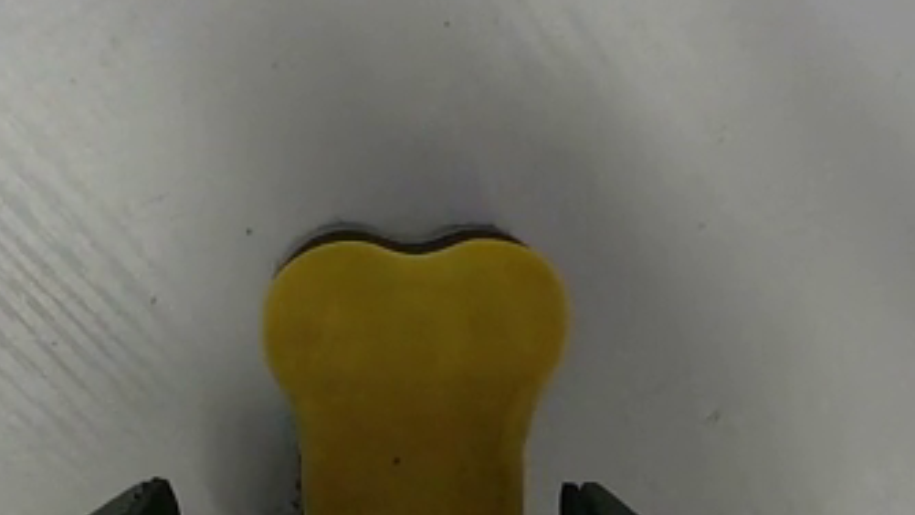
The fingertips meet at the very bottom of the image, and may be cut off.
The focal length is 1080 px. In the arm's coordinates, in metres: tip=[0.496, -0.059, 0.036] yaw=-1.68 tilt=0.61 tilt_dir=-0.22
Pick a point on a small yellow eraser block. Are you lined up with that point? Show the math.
Small yellow eraser block: at (415, 354)
Where the gripper would land, going straight down: (369, 503)
Error right in the picture ~ 0.006 m
Error up in the picture ~ 0.022 m
Picture right, in the arm's axes = (cos(yaw), sin(yaw)) = (cos(-1.68), sin(-1.68)) = (-0.109, -0.994)
Picture up, in the arm's axes = (-sin(yaw), cos(yaw)) = (0.994, -0.109)
Move = error right * picture right + error up * picture up = 0.006 * (-0.109, -0.994) + 0.022 * (0.994, -0.109) = (0.021, -0.008) m
Target = tip + move = (0.496, -0.059) + (0.021, -0.008) = (0.517, -0.067) m
Distance to move = sqrt(0.021**2 + (-0.008)**2) = 0.022 m
Lined up (within 0.02 m)? 0.022 >= 0.02, so no
